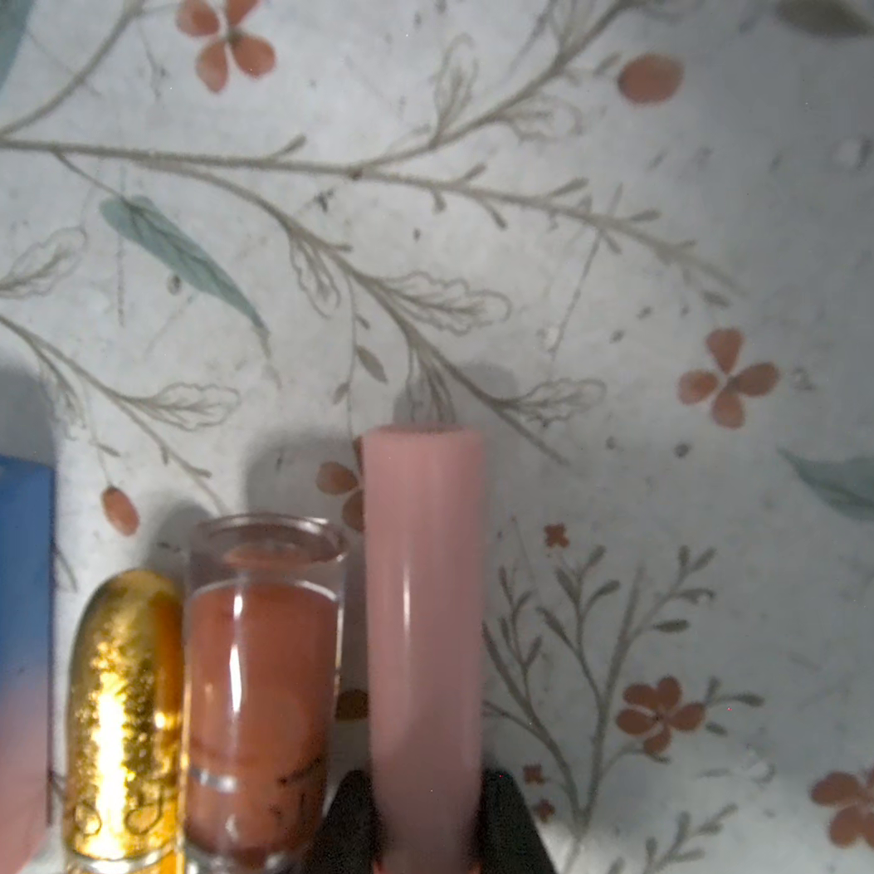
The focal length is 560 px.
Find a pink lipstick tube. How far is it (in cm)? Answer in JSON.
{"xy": [440, 807], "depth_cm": 7.8}
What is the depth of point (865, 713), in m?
0.086
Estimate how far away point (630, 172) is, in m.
0.075
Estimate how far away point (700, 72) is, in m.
0.072
